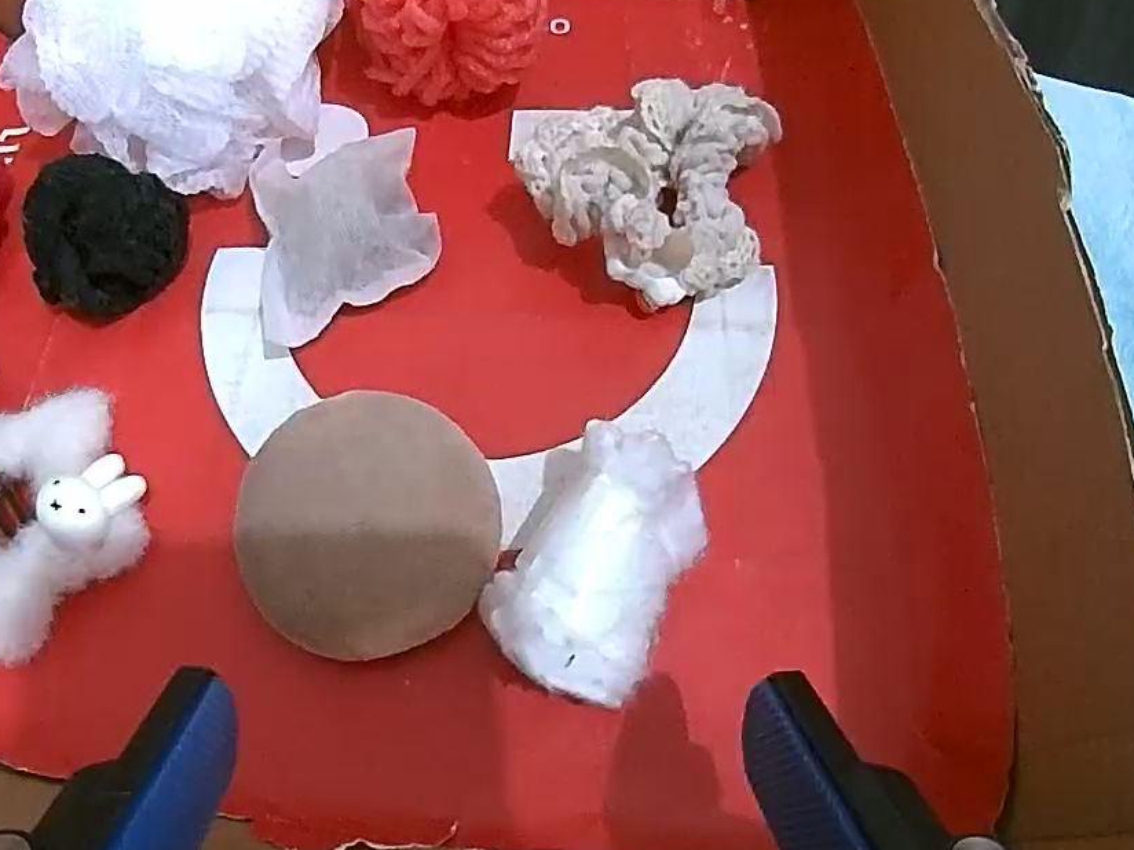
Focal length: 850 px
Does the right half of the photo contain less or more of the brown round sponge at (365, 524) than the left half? less
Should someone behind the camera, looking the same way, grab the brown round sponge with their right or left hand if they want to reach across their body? right
